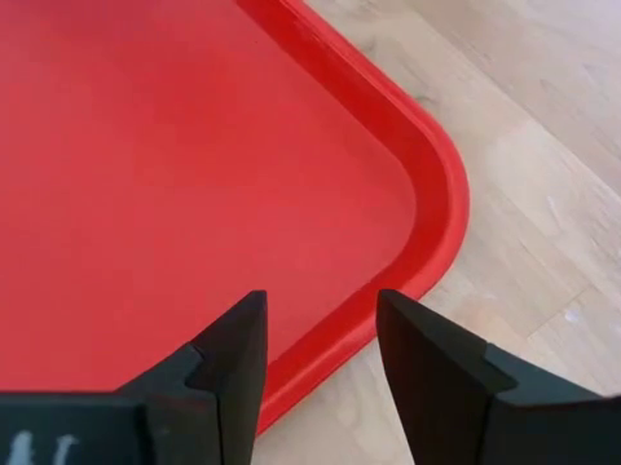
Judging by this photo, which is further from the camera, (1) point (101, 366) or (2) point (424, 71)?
(2) point (424, 71)

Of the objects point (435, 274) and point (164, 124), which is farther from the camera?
point (164, 124)

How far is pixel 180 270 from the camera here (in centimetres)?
21.6

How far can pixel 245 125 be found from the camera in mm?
244

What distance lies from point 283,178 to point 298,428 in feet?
0.417

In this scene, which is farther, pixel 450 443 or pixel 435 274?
pixel 435 274

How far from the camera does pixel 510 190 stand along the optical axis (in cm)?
22.7

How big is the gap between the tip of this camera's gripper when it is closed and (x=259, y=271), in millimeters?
110

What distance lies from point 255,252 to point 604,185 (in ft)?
0.608

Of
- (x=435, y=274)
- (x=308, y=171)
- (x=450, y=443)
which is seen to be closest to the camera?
(x=450, y=443)

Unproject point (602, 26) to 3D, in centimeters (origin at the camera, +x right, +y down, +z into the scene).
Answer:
(17.3, -12.3, 26.0)

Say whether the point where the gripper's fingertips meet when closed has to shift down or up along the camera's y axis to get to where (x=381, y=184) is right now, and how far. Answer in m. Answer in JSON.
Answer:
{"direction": "up", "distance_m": 0.045}

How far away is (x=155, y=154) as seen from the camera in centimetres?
23.9

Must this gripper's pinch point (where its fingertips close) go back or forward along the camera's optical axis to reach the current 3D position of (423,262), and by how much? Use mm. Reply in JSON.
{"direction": "forward", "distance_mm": 88}

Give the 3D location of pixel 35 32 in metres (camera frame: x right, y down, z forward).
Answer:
(-0.189, -0.137, 0.271)

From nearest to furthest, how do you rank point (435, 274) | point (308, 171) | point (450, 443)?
point (450, 443), point (435, 274), point (308, 171)

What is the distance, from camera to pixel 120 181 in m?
0.234

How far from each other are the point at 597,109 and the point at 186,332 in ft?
0.831

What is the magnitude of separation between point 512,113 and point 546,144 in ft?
0.082

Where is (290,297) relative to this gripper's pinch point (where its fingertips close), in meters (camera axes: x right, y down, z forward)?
(-0.013, 0.014, 0.101)

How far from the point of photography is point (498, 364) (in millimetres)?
68

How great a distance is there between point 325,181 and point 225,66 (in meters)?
0.101

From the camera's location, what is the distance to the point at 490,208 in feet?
0.735

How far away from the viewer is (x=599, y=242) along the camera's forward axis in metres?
0.217

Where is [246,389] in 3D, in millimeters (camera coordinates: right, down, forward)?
(-12, 29, 75)

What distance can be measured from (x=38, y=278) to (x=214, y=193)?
107mm

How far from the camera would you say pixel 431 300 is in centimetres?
20.9
